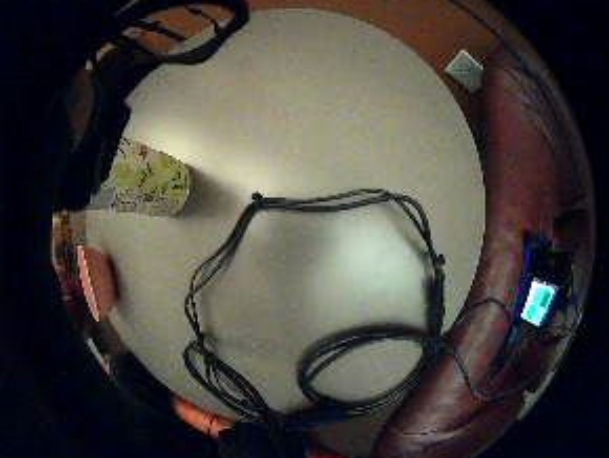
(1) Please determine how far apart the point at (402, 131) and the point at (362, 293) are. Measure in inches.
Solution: Roughly 6.6 in
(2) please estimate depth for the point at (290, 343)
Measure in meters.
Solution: Roughly 0.142 m
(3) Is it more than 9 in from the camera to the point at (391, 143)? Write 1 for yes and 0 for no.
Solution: 0
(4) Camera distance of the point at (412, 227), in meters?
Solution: Roughly 0.131 m
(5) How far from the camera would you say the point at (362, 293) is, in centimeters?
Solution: Roughly 13.6 cm
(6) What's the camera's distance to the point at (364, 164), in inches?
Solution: Roughly 5.1 in
